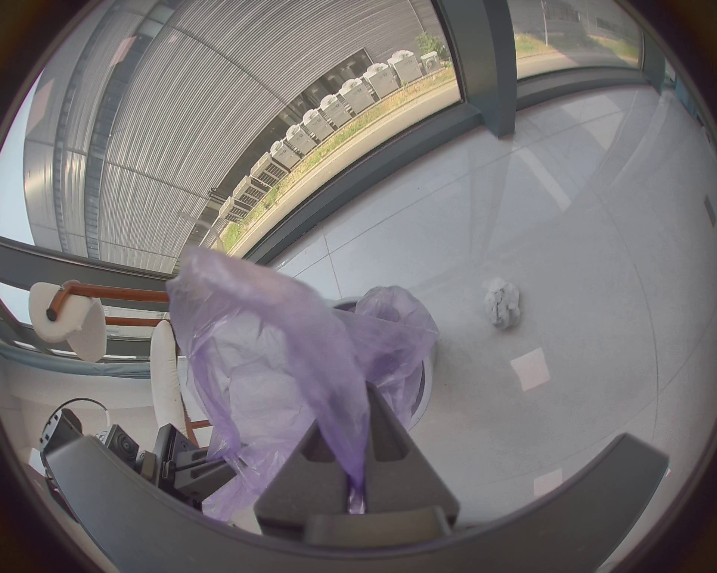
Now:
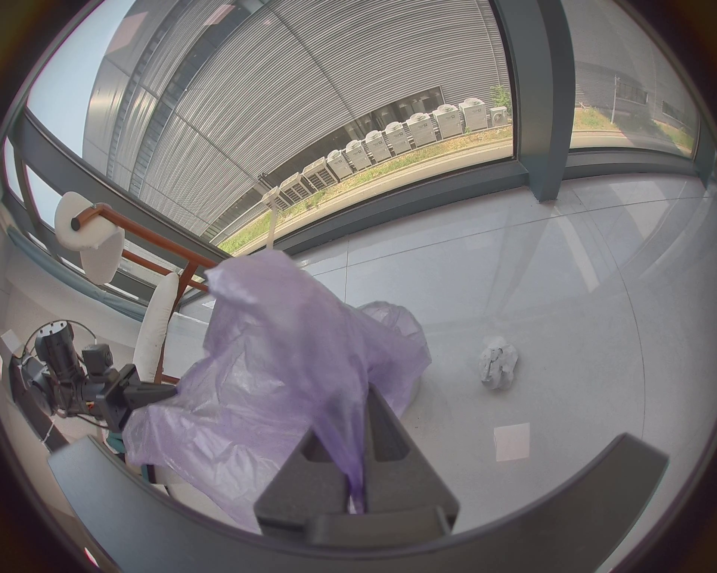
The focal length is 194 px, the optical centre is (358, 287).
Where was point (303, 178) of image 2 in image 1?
[252, 180]
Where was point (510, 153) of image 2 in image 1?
[457, 97]
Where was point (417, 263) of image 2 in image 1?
[396, 230]
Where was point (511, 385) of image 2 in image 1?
[520, 320]
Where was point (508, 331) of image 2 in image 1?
[502, 270]
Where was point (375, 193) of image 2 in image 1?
[332, 172]
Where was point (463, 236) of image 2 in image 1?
[433, 190]
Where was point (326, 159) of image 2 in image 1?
[270, 153]
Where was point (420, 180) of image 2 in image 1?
[374, 146]
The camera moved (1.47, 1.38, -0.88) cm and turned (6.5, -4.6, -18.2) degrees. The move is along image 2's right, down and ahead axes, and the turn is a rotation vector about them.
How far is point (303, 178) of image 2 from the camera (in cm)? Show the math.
Same point in image 1: (252, 180)
Lens distortion: too large to triangulate
Depth by eye ≈ 58.0 cm
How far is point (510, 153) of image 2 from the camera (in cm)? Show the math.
Same point in image 1: (457, 97)
Lens distortion: too large to triangulate
Depth by eye ≈ 41.5 cm
